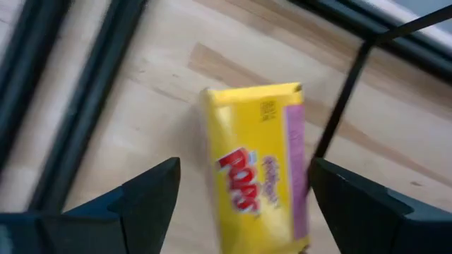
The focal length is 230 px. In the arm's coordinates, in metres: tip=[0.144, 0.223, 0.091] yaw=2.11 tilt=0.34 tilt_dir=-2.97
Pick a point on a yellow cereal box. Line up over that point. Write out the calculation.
Yellow cereal box: at (255, 117)
Spot straight below the gripper: (248, 168)
Error right in the picture ≈ -0.002 m
Error up in the picture ≈ 0.024 m
Picture right, in the arm's axes = (cos(yaw), sin(yaw)) = (cos(2.11), sin(2.11)) = (-0.513, 0.858)
Picture up, in the arm's axes = (-sin(yaw), cos(yaw)) = (-0.858, -0.513)
Move = error right · picture right + error up · picture up = -0.002 · (-0.513, 0.858) + 0.024 · (-0.858, -0.513) = (-0.020, -0.014) m
Goal = tip + move = (0.144, 0.223) + (-0.020, -0.014) = (0.124, 0.209) m
Distance to move = √((-0.020)² + (-0.014)²) = 0.024 m
Lined up to begin with (within 0.02 m)? 0.024 ≥ 0.02, so no
